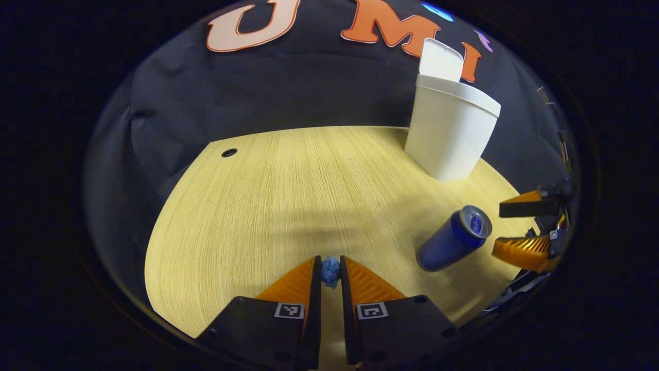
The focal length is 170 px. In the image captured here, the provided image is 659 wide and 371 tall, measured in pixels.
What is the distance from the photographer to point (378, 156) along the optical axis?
315 millimetres

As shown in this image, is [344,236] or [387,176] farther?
[387,176]

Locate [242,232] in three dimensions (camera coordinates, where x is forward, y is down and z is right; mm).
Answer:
(185, 62, -113)

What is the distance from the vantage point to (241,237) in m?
0.18

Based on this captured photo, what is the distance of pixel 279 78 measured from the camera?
25.9 centimetres

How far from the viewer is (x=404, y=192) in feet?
0.80

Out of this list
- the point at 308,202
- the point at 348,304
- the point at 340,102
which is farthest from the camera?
the point at 340,102

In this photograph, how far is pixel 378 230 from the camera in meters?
0.19

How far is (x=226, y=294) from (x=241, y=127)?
0.39 meters

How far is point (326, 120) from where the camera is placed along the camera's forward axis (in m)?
0.36

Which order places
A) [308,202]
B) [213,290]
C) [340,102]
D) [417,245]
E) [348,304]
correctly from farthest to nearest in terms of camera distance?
[340,102] > [308,202] > [417,245] > [213,290] > [348,304]

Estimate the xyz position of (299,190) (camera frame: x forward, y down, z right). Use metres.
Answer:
(0.242, 0.002, -0.045)

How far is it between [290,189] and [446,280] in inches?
10.19

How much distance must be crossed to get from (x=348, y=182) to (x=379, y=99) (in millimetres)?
262

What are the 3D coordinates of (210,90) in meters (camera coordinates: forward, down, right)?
(0.230, -0.253, -0.271)

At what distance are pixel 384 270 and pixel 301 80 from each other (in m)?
0.40

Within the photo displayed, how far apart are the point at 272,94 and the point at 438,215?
1.342 feet

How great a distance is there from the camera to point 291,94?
11.66 inches

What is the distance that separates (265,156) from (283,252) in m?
0.22

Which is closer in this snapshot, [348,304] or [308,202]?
[348,304]

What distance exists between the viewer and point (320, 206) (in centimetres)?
22.0

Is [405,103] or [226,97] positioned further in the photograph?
[405,103]

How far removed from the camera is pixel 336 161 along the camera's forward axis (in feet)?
0.97
